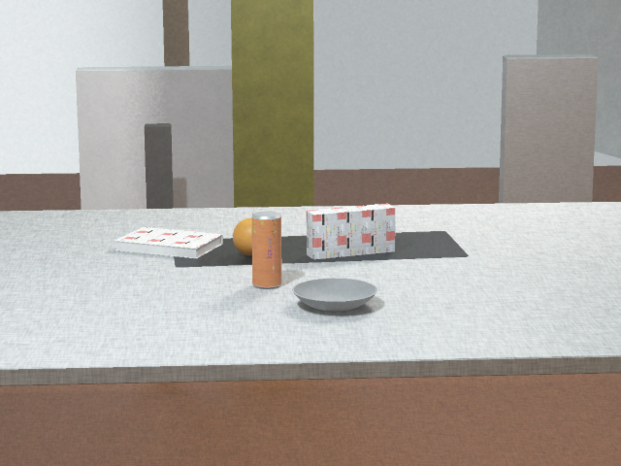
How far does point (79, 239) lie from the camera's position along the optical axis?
2998 millimetres

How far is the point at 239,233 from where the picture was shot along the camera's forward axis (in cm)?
282.8

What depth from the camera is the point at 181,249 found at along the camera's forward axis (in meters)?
2.850

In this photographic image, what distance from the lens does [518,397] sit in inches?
164.10

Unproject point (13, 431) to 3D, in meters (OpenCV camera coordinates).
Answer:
(-0.799, 0.533, 3.926)

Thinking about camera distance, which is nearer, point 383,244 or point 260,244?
point 260,244

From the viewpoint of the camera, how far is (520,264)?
279.4 centimetres

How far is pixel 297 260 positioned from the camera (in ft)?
9.266

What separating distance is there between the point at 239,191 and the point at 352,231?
1.650 m

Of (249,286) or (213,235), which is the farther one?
(213,235)

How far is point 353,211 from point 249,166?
5.377 ft

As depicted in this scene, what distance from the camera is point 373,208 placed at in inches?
112.54

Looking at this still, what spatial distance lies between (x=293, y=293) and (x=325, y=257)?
0.246 m

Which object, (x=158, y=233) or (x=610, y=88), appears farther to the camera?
(x=610, y=88)

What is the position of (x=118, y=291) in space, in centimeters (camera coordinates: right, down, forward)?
(-34.4, 10.5, 262.0)

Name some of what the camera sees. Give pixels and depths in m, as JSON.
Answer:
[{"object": "bowl", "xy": [335, 293], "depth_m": 2.577}, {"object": "box", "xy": [350, 231], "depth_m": 2.842}]

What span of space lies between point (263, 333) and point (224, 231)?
0.707 meters

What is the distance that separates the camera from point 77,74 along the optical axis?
4.785m
